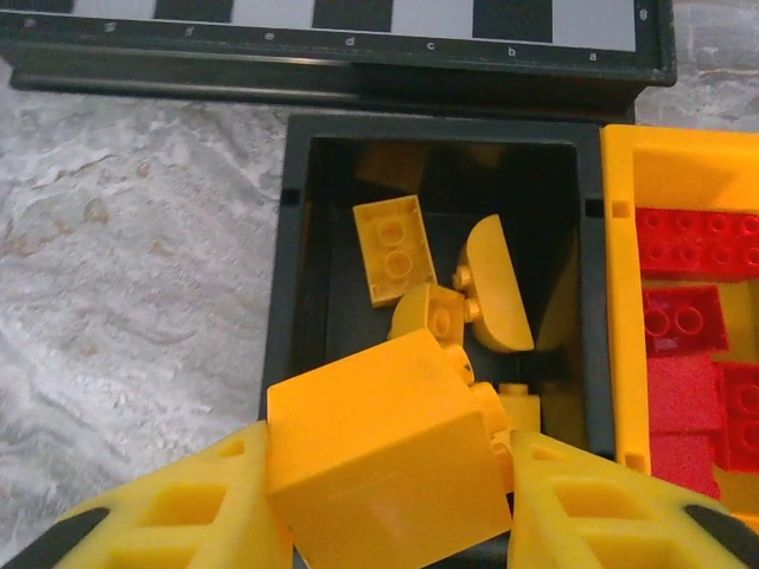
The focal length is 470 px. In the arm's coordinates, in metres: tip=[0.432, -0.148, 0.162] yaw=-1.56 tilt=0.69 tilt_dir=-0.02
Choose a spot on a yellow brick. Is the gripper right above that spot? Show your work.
Yellow brick: pixel (380, 445)
Where the gripper would land: (391, 460)
Error right in the image ≈ -0.002 m
Error up in the image ≈ 0.005 m
Image right, in the arm's axes = (cos(yaw), sin(yaw)) = (cos(-1.56), sin(-1.56)) = (0.011, -1.000)
Image up, in the arm's axes = (-sin(yaw), cos(yaw)) = (1.000, 0.011)
Move = error right · image right + error up · image up = -0.002 · (0.011, -1.000) + 0.005 · (1.000, 0.011) = (0.005, 0.002) m
Target = tip + move = (0.432, -0.148) + (0.005, 0.002) = (0.437, -0.146) m
Distance to move = √(0.005² + 0.002²) = 0.005 m
Lined up (within 0.02 m)? 0.005 < 0.02, so yes
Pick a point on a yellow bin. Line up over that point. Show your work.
Yellow bin: pixel (619, 295)
Where the gripper would land: (391, 460)
Error right in the image ≈ 0.083 m
Error up in the image ≈ 0.047 m
Image right, in the arm's axes = (cos(yaw), sin(yaw)) = (cos(-1.56), sin(-1.56)) = (0.011, -1.000)
Image up, in the arm's axes = (-sin(yaw), cos(yaw)) = (1.000, 0.011)
Move = error right · image right + error up · image up = 0.083 · (0.011, -1.000) + 0.047 · (1.000, 0.011) = (0.048, -0.082) m
Target = tip + move = (0.432, -0.148) + (0.048, -0.082) = (0.480, -0.230) m
Distance to move = √(0.048² + (-0.082)²) = 0.095 m
Lined up before the move (within 0.02 m)? 0.095 ≥ 0.02, so no
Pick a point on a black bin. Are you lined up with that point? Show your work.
Black bin: pixel (303, 295)
Where the gripper would land: (391, 460)
Error right in the image ≈ -0.030 m
Error up in the image ≈ 0.050 m
Image right, in the arm's axes = (cos(yaw), sin(yaw)) = (cos(-1.56), sin(-1.56)) = (0.011, -1.000)
Image up, in the arm's axes = (-sin(yaw), cos(yaw)) = (1.000, 0.011)
Move = error right · image right + error up · image up = -0.030 · (0.011, -1.000) + 0.050 · (1.000, 0.011) = (0.050, 0.031) m
Target = tip + move = (0.432, -0.148) + (0.050, 0.031) = (0.482, -0.117) m
Distance to move = √(0.050² + 0.031²) = 0.059 m
Lined up (within 0.02 m)? 0.059 ≥ 0.02, so no
